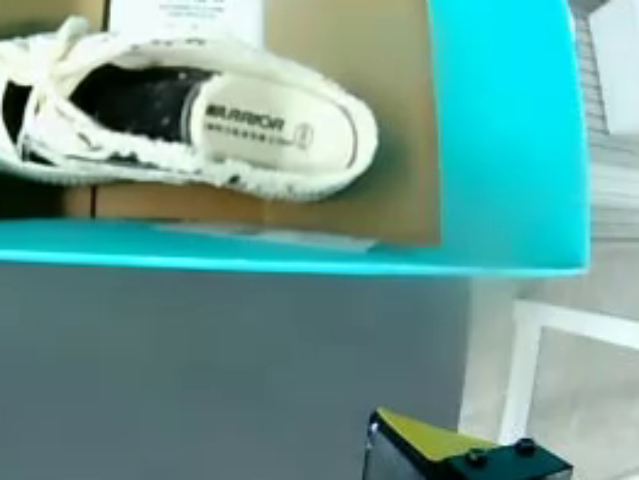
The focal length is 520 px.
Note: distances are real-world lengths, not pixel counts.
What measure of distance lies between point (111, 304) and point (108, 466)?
0.121m

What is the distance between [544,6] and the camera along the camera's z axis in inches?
10.10

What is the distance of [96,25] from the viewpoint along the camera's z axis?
31.6 centimetres

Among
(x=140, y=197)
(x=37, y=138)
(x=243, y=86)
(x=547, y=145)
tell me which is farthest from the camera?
(x=140, y=197)

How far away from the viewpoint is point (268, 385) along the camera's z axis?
35.4 cm

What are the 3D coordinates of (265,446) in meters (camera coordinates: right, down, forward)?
(-0.033, 0.150, 0.355)

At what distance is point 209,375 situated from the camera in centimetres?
34.3

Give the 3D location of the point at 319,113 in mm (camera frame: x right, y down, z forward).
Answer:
(2, -77, 315)

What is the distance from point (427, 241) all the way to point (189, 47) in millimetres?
219

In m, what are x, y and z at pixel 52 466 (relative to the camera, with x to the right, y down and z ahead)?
(-0.184, 0.168, 0.312)

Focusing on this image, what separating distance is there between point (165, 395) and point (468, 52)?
0.318m

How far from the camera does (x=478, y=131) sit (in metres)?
0.334

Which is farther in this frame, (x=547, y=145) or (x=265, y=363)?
(x=265, y=363)

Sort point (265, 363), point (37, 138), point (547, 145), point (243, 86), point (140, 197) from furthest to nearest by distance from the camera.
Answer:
1. point (265, 363)
2. point (140, 197)
3. point (243, 86)
4. point (547, 145)
5. point (37, 138)

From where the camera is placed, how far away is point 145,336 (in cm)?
33.1

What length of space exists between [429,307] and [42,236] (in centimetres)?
27.9

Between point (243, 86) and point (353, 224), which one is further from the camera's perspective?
point (353, 224)

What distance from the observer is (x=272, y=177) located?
0.916ft

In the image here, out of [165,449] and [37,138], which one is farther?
[165,449]

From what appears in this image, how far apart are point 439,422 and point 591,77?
1151mm

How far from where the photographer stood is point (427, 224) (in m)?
0.380

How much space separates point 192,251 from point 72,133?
0.323 ft

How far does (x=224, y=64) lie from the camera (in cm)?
27.6
